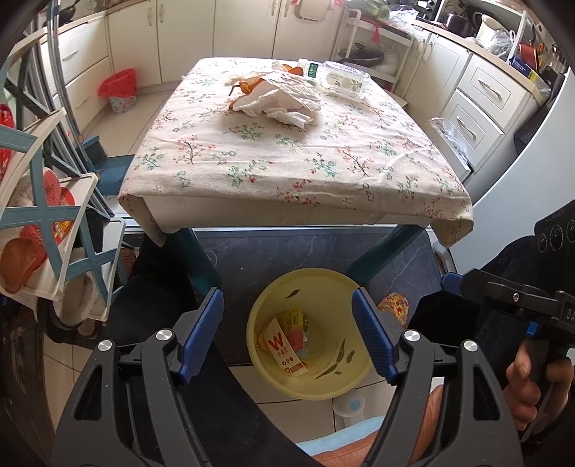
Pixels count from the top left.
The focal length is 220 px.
From where the camera is, is the round yellow plastic bin near (311, 334) the more distant one compared to point (291, 207)? Reply YES or NO. Answer: YES.
Given point (297, 367) and point (455, 146), return the one farther from the camera. Answer: point (455, 146)
Which one's nearer, point (370, 390) or the floral-clothed table near (288, 162)? Answer: floral-clothed table near (288, 162)
Is it point (346, 364) or point (252, 258) that's farther from the camera? Answer: point (252, 258)
